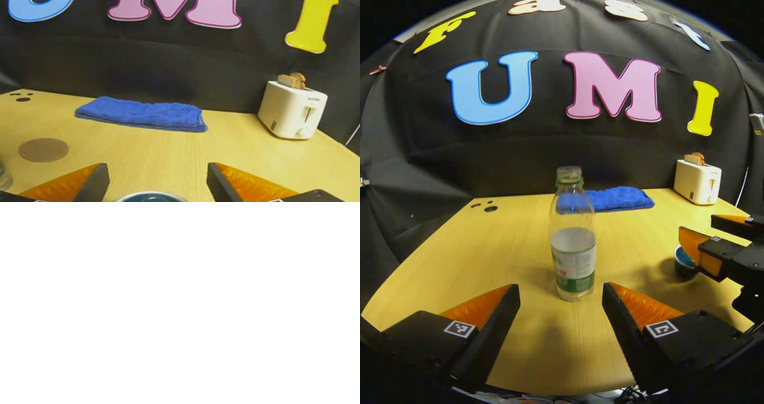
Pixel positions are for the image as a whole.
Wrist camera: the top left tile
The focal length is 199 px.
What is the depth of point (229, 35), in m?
0.55
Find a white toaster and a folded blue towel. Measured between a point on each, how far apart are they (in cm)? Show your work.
White toaster: at (292, 109), depth ≈ 43.1 cm
Folded blue towel: at (141, 113), depth ≈ 54.6 cm
Offset in the image plane ≈ 39.5 cm
Depth offset = 54.6 - 43.1 = 11.5 cm
Straight-line distance = √(offset in the image plane² + depth offset²) = √(39.5² + 11.5²) = 41.1 cm
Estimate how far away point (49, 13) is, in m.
0.56
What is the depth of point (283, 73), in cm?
56.6
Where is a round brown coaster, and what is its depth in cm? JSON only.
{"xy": [43, 150], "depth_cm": 33.7}
